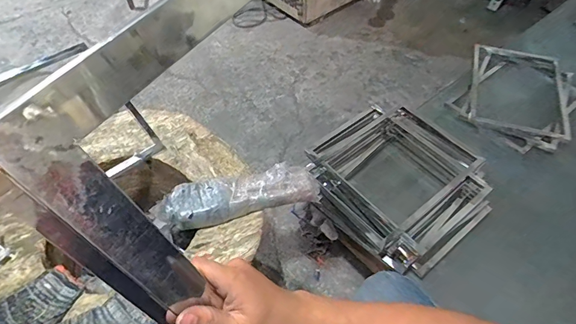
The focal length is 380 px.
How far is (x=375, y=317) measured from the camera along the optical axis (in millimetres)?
413

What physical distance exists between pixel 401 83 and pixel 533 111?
52.2 cm

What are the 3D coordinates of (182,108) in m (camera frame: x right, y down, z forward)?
(-0.401, -0.206, 1.466)

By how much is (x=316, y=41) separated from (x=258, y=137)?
2.077 feet

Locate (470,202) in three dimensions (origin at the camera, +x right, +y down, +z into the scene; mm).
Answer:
(432, 96, 908)

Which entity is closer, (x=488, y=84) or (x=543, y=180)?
(x=543, y=180)

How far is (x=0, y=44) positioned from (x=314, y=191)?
1688 millimetres

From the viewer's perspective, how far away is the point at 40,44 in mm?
1713

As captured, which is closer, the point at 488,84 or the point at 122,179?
the point at 122,179

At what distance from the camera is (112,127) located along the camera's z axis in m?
0.891

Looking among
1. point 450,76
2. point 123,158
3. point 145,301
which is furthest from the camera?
point 450,76

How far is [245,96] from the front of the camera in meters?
1.520

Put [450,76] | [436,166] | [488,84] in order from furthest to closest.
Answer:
[450,76] > [488,84] > [436,166]

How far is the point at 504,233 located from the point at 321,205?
0.486 meters

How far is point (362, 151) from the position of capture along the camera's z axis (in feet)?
3.476

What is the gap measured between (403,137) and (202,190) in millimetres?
570

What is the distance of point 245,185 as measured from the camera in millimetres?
745

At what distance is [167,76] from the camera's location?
1.613 m

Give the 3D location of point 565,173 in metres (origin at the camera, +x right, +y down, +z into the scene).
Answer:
(0.724, 0.029, 1.004)

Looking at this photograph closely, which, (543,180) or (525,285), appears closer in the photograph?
(525,285)

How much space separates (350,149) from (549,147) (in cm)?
52.0

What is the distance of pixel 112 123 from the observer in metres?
0.903

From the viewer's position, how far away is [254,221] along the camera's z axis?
74.9 centimetres
